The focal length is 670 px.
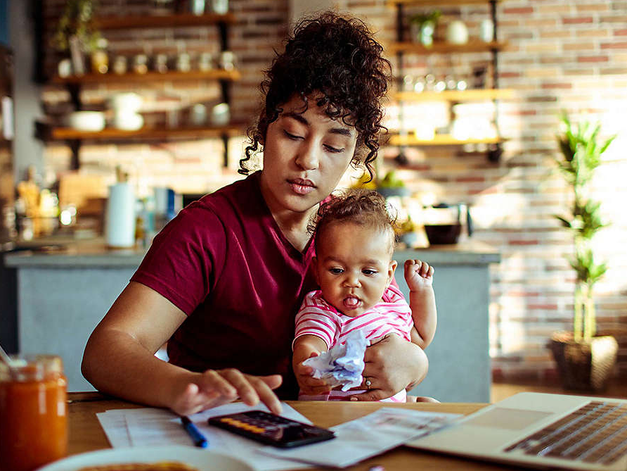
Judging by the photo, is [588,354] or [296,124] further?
[588,354]

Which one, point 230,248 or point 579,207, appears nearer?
point 230,248

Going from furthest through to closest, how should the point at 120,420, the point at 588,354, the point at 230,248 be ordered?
the point at 588,354
the point at 230,248
the point at 120,420

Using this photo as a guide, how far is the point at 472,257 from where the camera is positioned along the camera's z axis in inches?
112

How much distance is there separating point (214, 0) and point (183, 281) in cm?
398

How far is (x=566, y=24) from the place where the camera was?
4700mm

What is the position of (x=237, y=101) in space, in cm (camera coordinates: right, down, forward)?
(-57, -102, 504)

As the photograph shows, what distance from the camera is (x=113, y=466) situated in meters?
0.75

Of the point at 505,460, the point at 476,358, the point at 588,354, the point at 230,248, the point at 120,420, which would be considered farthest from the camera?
the point at 588,354

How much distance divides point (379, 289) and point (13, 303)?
11.2ft

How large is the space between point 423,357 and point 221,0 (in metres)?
4.07

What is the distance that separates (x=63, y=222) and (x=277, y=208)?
148 inches

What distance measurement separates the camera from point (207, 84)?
5.03m

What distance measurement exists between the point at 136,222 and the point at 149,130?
4.77 ft

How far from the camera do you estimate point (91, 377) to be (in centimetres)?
116

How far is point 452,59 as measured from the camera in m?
4.82

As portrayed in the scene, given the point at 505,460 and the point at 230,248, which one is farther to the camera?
the point at 230,248

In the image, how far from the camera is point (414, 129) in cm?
480

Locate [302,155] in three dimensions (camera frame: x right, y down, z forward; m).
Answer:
(-0.02, -0.17, 1.45)

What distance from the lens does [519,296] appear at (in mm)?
4693

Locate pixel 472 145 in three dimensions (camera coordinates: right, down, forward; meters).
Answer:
(1.14, -0.65, 4.79)

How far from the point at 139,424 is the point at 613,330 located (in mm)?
4225

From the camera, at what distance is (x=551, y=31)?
186 inches
